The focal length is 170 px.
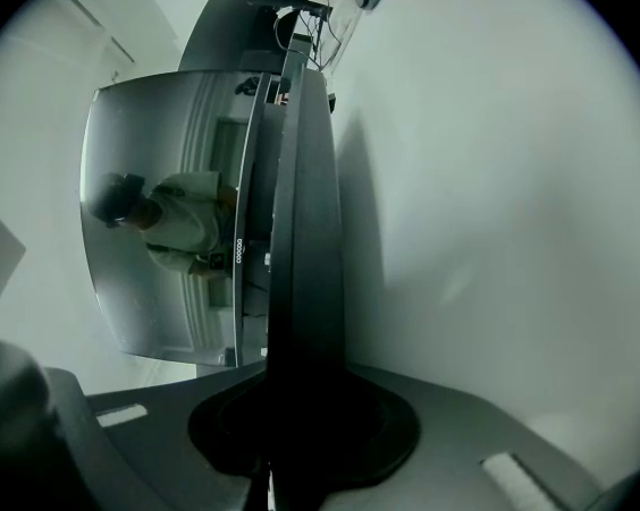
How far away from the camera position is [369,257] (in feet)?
0.348

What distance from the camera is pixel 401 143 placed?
0.081 metres

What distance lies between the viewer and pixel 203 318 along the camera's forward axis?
2.406m

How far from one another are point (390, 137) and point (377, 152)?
15 mm

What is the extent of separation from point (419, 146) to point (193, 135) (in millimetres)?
3144

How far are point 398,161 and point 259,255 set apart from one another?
0.294 m

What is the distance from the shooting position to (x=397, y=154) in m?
0.084

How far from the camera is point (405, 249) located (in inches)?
3.02

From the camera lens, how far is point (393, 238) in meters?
0.085

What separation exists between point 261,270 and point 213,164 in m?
2.622

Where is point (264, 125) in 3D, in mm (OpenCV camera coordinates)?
(-92, -233, 259)

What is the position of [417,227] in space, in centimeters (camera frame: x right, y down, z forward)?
(4.3, -1.3, 7.1)

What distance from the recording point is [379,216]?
0.099 meters

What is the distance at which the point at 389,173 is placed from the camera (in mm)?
90

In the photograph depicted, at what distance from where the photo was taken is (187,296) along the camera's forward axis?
2264 millimetres

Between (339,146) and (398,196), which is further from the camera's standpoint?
(339,146)

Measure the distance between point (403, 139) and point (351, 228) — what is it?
0.231 feet

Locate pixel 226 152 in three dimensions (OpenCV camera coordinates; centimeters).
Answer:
(-130.1, -150.8, 208.7)
